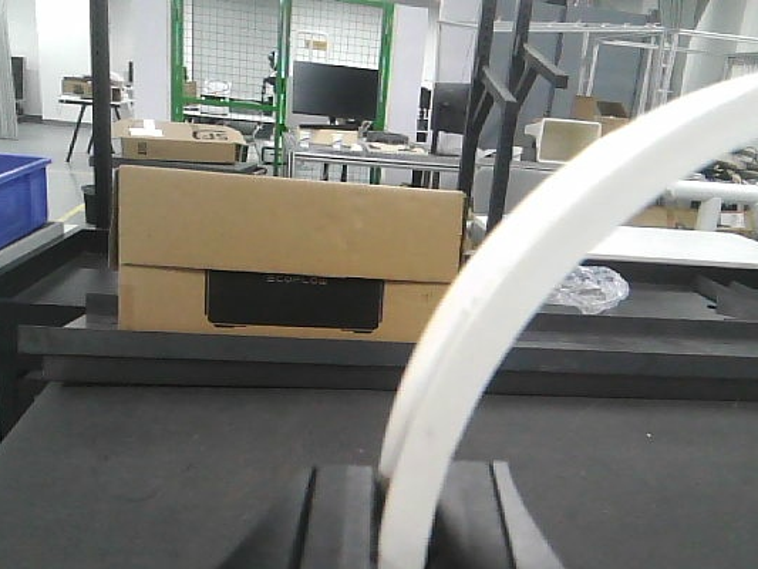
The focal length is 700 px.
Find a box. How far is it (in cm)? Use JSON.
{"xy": [226, 255], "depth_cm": 92.2}
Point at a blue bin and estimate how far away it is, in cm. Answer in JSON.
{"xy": [2, 202], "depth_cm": 148.0}
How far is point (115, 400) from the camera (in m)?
0.898
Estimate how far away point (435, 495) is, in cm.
8.6
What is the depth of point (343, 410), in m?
0.918
